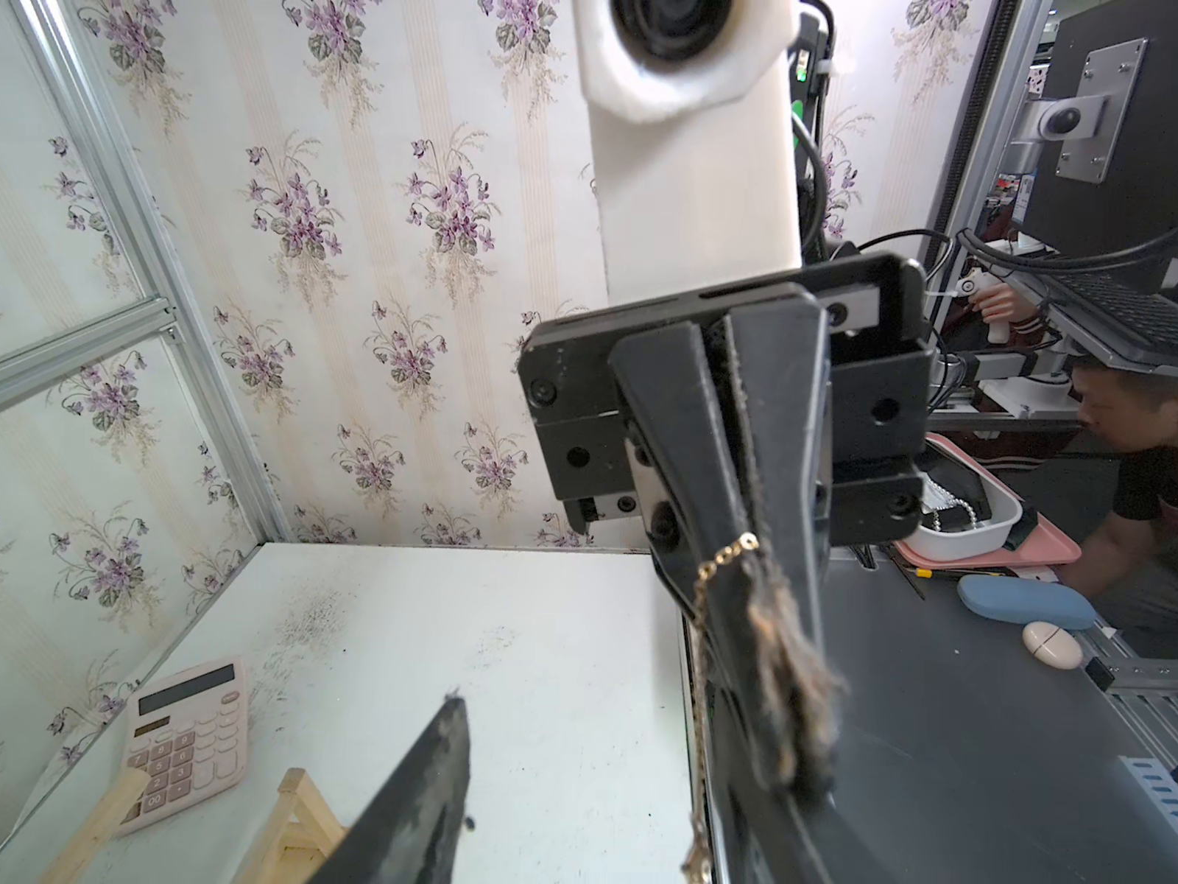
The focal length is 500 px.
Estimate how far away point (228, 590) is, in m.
0.772
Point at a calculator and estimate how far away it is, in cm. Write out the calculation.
Position in the image: (188, 731)
Edge pixels: (126, 741), (247, 751)
Size in pixels = √((247 − 126)² + (751 − 741)²) = 121 px
Actual size ≈ 14.0 cm
Depth = focal length × actual size / size in pixels = 500 × 14.0 / 121 = 57.9 cm
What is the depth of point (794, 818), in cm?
6.4
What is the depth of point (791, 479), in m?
0.084
